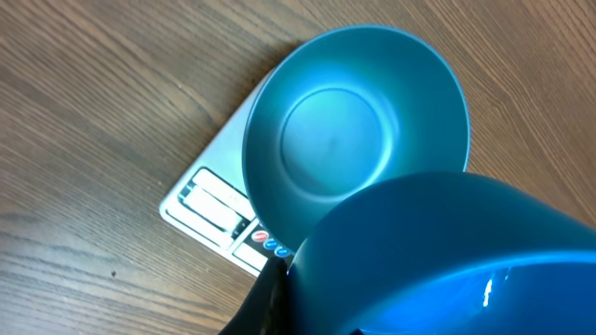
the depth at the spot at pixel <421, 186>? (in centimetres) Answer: 8.1 centimetres
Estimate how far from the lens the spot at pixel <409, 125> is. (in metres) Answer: 0.258 metres
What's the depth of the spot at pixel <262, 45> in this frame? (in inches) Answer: 10.5 inches
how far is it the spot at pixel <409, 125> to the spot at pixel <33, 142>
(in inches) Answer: 12.0 inches
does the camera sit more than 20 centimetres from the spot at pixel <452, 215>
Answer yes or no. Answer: no
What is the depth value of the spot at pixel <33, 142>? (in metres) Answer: 0.236 metres
